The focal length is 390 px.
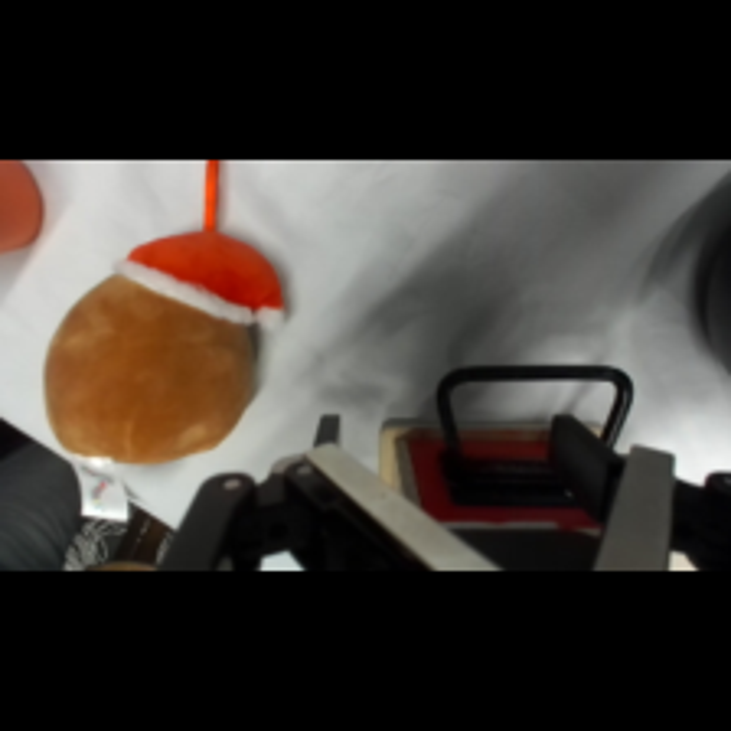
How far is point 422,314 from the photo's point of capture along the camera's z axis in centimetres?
24.7

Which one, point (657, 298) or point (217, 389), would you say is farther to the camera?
point (657, 298)

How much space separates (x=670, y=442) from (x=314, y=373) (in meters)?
0.253

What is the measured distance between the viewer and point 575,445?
5.07 inches

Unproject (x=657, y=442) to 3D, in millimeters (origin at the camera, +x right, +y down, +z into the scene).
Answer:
(205, 51, 278)

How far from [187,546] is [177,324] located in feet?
0.436

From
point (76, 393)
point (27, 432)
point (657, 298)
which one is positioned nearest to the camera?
point (76, 393)

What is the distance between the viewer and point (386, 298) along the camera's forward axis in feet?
0.797

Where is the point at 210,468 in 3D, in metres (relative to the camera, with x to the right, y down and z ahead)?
(-0.111, 0.070, 0.281)

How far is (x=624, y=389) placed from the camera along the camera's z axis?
0.681ft

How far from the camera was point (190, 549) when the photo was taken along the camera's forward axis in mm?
80

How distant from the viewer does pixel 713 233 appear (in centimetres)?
23.2

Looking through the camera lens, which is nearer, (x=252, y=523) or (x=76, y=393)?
(x=252, y=523)

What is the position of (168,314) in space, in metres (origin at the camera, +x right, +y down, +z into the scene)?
(-0.094, -0.026, 0.186)

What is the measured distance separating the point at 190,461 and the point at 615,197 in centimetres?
31.7

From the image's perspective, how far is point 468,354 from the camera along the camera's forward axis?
255mm

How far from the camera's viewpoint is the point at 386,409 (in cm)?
26.8

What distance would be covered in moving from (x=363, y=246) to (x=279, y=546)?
177 millimetres

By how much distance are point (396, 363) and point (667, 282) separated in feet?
0.567

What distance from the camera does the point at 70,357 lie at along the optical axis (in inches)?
7.03

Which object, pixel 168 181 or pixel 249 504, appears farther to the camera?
pixel 168 181

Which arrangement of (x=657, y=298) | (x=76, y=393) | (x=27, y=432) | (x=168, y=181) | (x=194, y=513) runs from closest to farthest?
(x=194, y=513)
(x=76, y=393)
(x=168, y=181)
(x=657, y=298)
(x=27, y=432)

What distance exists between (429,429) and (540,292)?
4.39 inches
